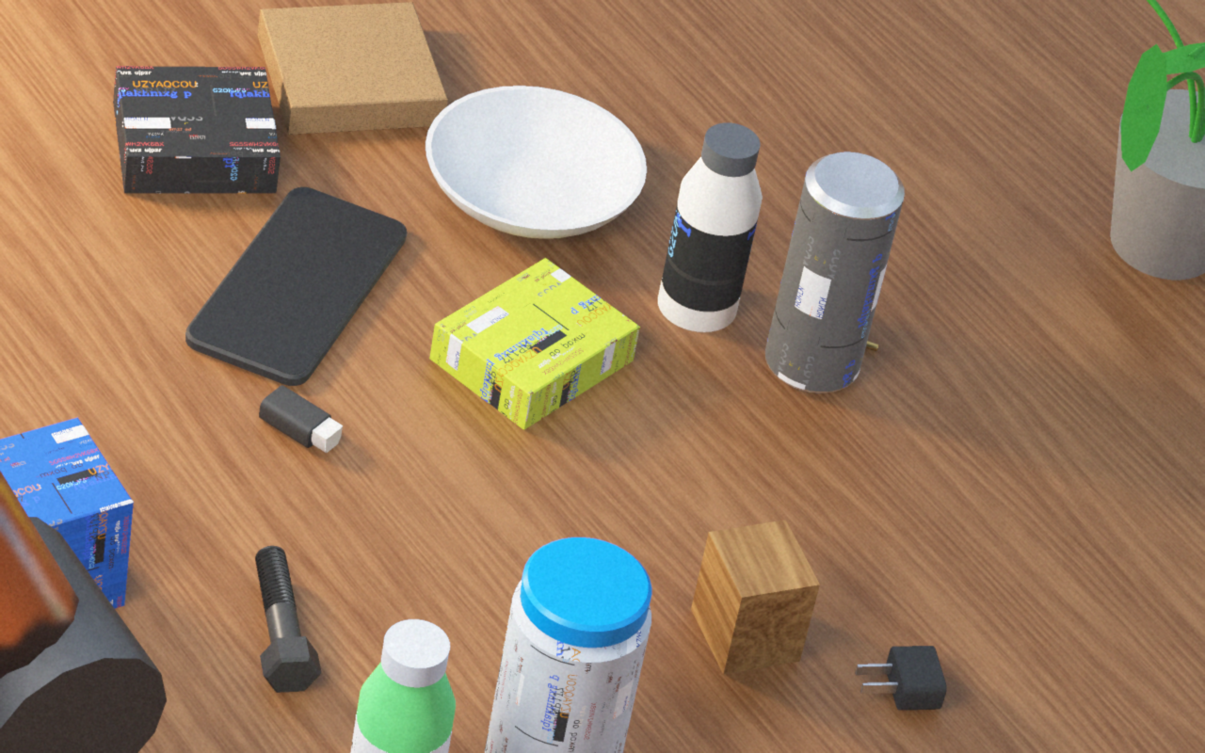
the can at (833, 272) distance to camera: 2.05 m.
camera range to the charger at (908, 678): 1.94 m.
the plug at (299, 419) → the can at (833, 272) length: 0.29 m.
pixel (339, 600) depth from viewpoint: 1.95 m.
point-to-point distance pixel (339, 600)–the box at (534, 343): 0.20 m.
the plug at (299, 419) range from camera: 2.02 m.
